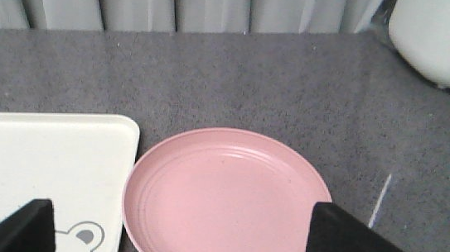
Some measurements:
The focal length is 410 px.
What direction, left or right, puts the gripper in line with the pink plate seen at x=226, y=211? right
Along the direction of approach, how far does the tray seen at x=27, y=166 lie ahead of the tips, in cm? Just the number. 31.2
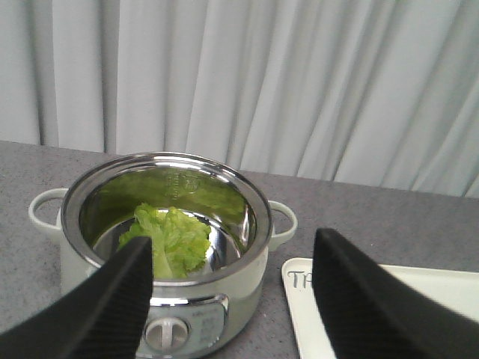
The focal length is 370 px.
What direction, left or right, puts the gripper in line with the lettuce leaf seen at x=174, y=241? left
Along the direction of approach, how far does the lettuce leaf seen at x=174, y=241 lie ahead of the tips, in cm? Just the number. 29.5
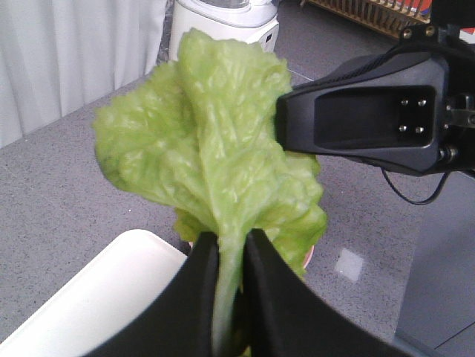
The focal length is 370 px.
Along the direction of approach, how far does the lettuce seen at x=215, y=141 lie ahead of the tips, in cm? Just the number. 1.5
